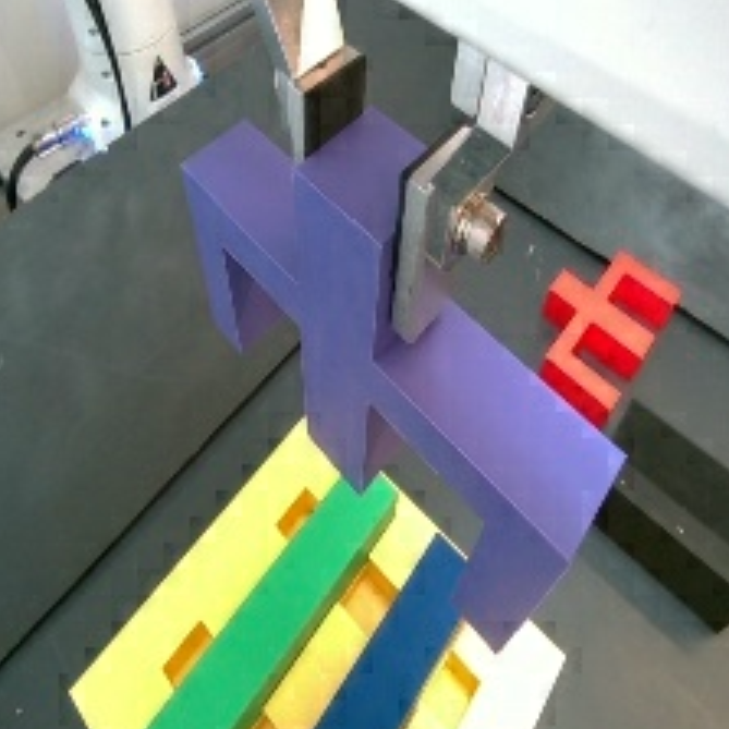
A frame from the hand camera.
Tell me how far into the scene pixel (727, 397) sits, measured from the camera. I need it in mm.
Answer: approximately 513 millimetres
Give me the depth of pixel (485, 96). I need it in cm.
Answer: approximately 11.4 centimetres
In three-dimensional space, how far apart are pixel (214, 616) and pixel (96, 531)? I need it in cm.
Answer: approximately 13.5 centimetres
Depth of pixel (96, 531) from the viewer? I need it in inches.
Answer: approximately 16.0 inches
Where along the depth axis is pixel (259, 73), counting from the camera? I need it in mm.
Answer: approximately 492 millimetres
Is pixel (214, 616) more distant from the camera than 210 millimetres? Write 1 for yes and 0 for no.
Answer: 1
